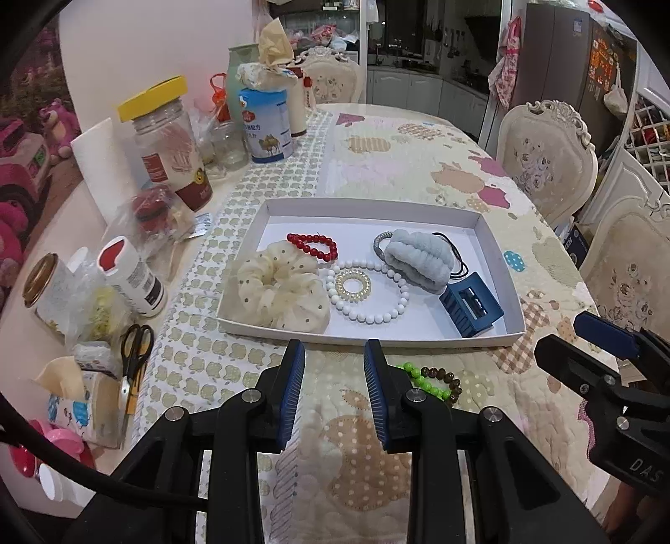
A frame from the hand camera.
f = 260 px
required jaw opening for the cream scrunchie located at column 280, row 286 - 9.2 centimetres
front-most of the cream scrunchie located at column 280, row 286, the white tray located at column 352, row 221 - the cream scrunchie
